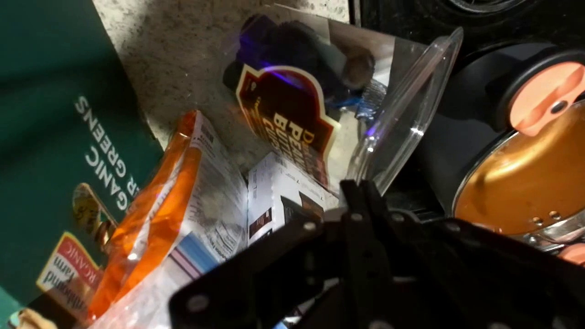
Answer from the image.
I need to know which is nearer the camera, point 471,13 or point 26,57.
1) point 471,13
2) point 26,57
2)
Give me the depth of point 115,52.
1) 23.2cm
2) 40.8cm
2)
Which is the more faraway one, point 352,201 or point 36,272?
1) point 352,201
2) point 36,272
2)
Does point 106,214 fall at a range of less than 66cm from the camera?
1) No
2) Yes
2)
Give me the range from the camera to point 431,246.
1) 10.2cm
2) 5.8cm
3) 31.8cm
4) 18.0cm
1)
